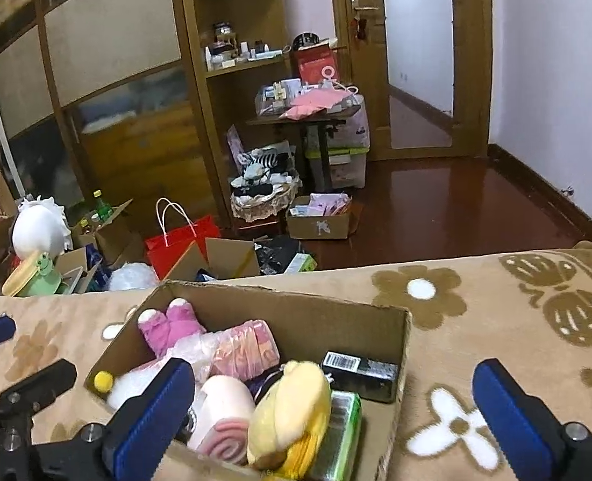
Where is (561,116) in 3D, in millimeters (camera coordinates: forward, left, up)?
(1091, -1192, 614)

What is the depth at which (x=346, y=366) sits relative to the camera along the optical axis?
0.863 feet

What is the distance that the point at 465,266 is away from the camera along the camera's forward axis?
15.62 inches

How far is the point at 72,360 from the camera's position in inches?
15.10

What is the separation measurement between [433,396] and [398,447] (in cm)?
6.0

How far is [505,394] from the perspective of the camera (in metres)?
0.072

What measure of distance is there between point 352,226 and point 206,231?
60.4 centimetres

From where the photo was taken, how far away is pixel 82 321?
452 mm

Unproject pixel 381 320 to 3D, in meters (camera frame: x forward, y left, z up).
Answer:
(0.242, -0.065, -0.061)

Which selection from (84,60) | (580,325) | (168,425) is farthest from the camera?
(84,60)

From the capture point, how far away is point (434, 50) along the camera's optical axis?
1551mm

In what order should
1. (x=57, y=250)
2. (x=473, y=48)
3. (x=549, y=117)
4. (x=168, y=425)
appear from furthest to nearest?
(x=473, y=48) > (x=549, y=117) > (x=57, y=250) > (x=168, y=425)

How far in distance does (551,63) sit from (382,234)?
1207mm

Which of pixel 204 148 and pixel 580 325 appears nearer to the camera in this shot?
pixel 580 325

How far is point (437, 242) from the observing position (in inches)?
48.46

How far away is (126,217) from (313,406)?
1279 mm

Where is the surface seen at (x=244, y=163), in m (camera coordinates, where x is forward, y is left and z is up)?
(1.365, 0.220, 0.324)

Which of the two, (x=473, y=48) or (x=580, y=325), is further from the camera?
(x=473, y=48)

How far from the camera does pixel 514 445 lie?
6.2cm

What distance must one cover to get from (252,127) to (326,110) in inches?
19.28

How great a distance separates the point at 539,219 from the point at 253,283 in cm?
144.3

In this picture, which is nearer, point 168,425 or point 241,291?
point 168,425

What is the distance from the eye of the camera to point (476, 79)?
1.575 metres
